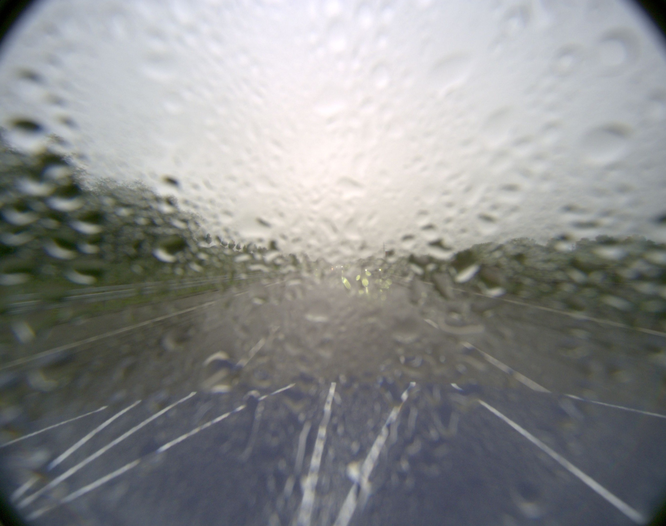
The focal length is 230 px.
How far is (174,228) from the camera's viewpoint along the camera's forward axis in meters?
32.9

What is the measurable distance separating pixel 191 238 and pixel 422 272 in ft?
114

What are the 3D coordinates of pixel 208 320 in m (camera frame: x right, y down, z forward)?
(-4.02, 1.74, 7.46)

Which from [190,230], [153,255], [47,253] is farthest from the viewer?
[190,230]

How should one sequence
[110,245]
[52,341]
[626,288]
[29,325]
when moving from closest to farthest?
[52,341] < [626,288] < [29,325] < [110,245]

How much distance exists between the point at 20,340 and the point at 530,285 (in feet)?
51.9

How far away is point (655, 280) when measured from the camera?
5.65 metres

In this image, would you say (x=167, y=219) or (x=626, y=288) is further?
(x=167, y=219)

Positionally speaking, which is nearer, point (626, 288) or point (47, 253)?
point (626, 288)

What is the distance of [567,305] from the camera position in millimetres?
7396

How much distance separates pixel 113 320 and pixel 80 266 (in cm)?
2096

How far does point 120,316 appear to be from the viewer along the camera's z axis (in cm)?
839

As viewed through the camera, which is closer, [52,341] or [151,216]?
[52,341]

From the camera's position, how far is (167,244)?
3585cm

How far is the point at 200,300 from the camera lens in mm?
11888

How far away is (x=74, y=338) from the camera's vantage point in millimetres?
5817

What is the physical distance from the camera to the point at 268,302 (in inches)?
414

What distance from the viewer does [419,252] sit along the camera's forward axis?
7768 centimetres

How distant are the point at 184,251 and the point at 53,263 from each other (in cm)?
2066

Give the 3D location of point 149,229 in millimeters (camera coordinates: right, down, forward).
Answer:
(-22445, -4385, 28440)

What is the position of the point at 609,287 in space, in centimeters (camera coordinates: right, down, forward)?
(765, 61, 651)

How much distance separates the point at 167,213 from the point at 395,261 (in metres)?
30.6

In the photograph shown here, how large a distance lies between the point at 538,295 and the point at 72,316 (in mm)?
16327
